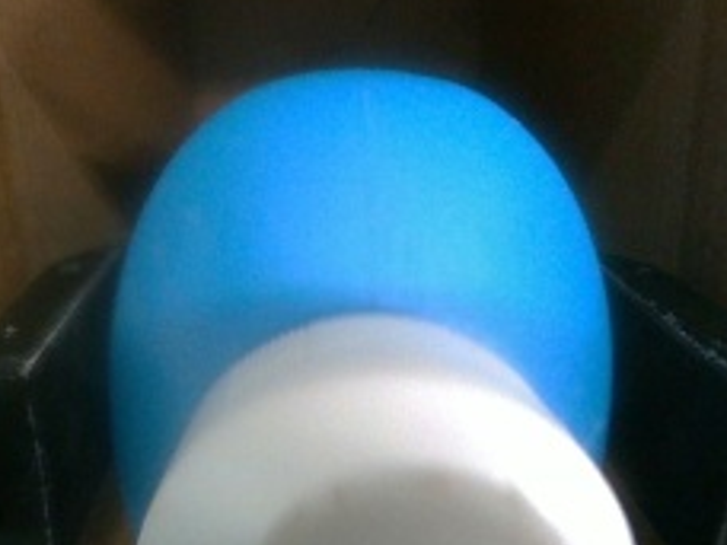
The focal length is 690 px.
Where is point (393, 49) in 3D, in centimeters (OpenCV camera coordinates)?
(0.9, -6.9, 21.7)

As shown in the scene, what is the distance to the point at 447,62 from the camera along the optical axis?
0.218m

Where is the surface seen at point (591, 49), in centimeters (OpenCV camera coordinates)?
(4.2, -4.2, 13.5)

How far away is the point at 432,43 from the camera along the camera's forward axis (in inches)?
8.52

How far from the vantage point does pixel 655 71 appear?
0.361 feet

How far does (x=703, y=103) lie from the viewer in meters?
0.098

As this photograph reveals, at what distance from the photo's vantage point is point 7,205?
0.284 ft

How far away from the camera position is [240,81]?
0.713ft

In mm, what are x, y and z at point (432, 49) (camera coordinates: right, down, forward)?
(20, -69, 217)

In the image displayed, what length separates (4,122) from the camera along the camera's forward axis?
88mm

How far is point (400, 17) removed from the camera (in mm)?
214

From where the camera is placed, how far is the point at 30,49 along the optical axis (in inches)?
3.83

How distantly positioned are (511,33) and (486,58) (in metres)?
0.026

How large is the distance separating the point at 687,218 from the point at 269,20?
0.160 metres
